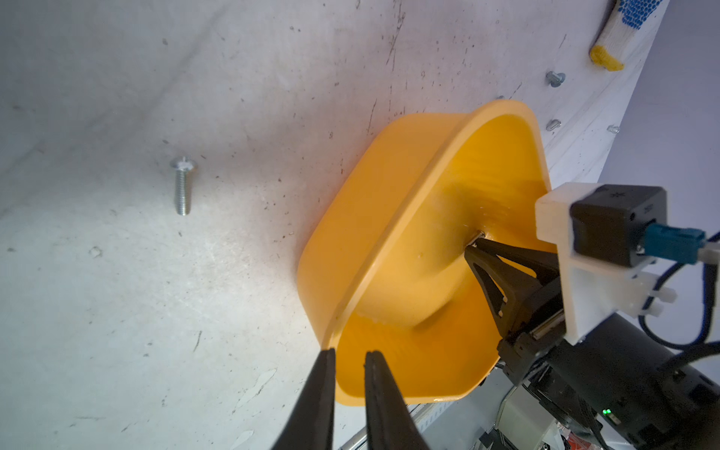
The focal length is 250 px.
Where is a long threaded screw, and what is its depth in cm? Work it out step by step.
Position in the image: (183, 164)
Edge pixels: (176, 210), (185, 156)
Span in pixels = √((185 - 176)² + (210 - 156)²) = 55 px
Actual span ≈ 2.2 cm
Distance = focal length × actual span / span in pixels = 250 × 2.2 / 55 = 10.0 cm
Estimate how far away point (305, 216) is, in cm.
15.1
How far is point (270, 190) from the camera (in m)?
0.133
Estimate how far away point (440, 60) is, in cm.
16.3
